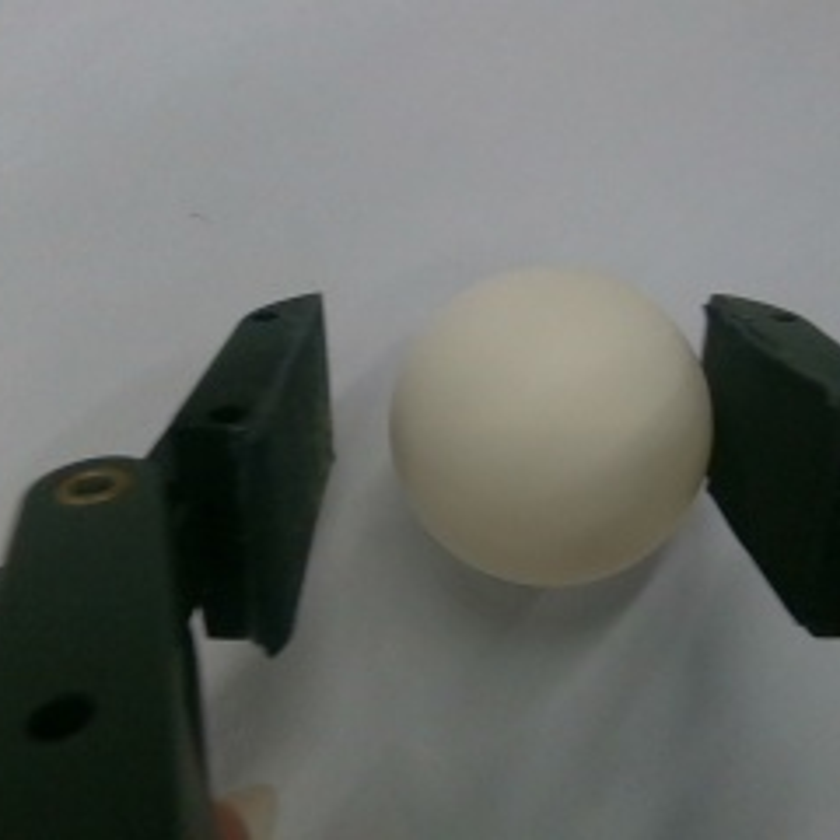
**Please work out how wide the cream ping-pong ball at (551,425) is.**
around 3.5 cm

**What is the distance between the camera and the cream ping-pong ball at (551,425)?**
around 7.9 cm

